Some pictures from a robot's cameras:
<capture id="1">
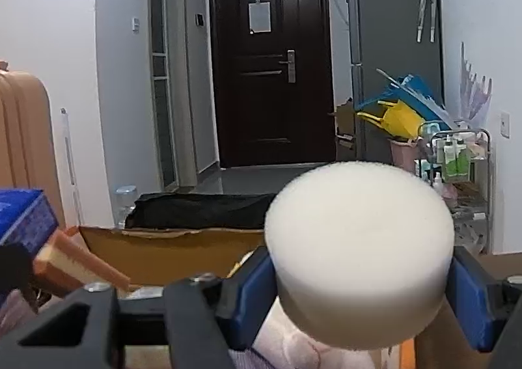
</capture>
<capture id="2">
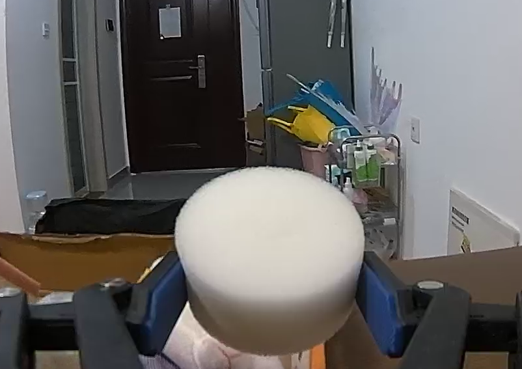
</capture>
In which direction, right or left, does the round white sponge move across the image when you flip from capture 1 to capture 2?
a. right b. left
b. left
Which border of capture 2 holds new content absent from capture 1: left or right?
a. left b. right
b. right
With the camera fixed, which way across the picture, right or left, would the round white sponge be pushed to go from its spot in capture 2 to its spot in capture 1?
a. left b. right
b. right
